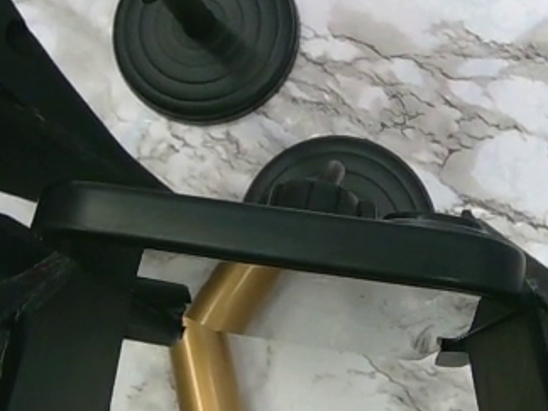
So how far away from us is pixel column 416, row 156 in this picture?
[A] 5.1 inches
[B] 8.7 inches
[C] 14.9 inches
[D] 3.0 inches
C
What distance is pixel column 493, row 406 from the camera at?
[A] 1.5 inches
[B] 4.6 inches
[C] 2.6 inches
B
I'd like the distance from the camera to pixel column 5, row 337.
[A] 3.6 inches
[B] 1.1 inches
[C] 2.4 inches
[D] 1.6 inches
A
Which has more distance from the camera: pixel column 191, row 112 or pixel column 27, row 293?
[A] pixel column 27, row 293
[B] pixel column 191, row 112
B
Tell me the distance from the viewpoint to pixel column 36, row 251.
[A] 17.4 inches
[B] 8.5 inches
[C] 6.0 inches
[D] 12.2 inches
C
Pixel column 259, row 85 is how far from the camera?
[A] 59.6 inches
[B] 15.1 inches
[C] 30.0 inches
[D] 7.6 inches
B
